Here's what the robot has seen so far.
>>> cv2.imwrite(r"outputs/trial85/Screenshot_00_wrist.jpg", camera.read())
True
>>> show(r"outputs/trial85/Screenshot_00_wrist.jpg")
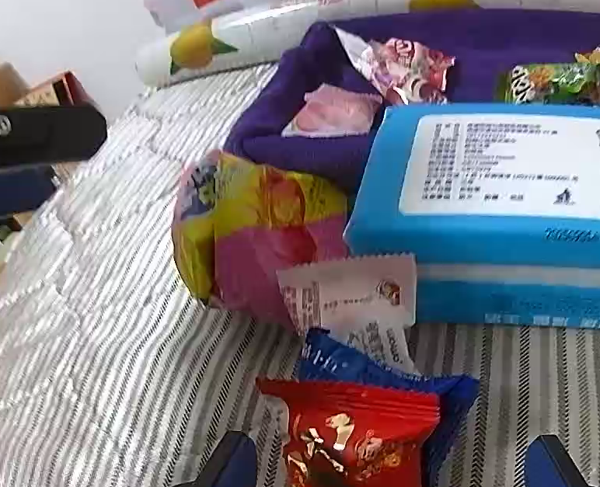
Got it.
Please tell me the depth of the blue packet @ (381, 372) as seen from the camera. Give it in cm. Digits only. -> 15.4
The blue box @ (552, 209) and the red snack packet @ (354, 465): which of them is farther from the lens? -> blue box
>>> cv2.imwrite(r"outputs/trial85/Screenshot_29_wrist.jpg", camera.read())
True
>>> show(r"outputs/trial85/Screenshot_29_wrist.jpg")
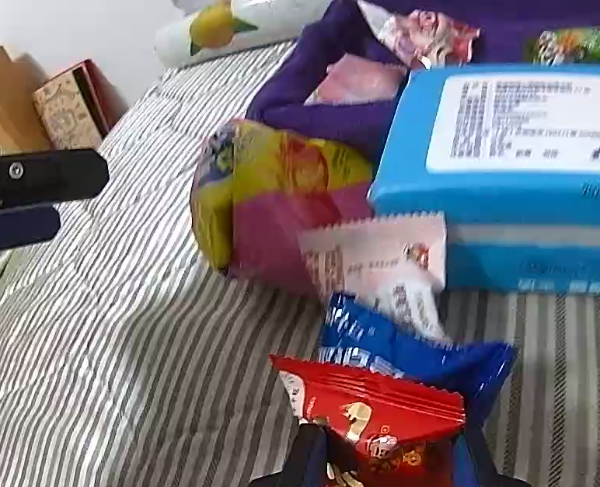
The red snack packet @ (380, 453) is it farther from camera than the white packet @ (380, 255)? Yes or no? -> no
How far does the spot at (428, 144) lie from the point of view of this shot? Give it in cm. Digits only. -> 16.6
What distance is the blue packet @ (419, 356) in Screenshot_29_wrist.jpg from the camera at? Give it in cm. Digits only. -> 13.9
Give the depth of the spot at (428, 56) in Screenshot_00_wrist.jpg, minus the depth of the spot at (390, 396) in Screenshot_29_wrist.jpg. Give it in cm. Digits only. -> 22.7
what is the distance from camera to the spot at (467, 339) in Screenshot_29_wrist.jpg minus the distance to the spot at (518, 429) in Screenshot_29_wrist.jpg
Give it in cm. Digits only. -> 3.2
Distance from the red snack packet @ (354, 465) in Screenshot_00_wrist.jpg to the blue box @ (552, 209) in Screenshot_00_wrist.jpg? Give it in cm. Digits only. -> 10.7
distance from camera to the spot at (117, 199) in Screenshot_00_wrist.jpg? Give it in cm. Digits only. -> 37.4
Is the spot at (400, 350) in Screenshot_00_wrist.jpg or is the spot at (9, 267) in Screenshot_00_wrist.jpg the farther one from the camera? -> spot at (9, 267) in Screenshot_00_wrist.jpg
